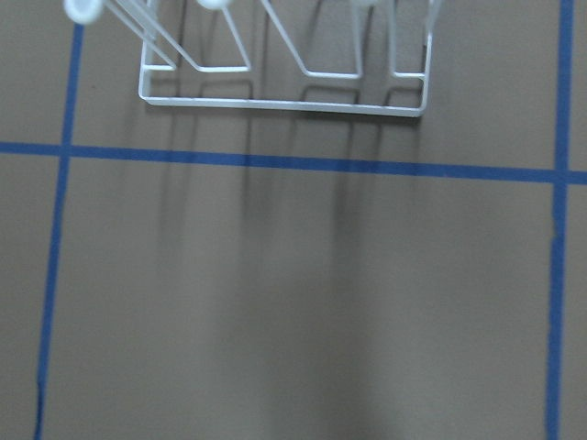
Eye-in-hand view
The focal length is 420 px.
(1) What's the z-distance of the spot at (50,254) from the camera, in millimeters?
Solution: Roughly 365 mm
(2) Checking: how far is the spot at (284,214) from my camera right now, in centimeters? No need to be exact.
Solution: Roughly 34 cm
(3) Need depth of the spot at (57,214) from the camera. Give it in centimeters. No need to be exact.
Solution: Roughly 37 cm
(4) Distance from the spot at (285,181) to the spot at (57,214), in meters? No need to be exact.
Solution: Roughly 0.20 m
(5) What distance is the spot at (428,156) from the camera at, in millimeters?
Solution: Roughly 325 mm
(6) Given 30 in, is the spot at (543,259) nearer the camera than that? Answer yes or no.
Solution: Yes
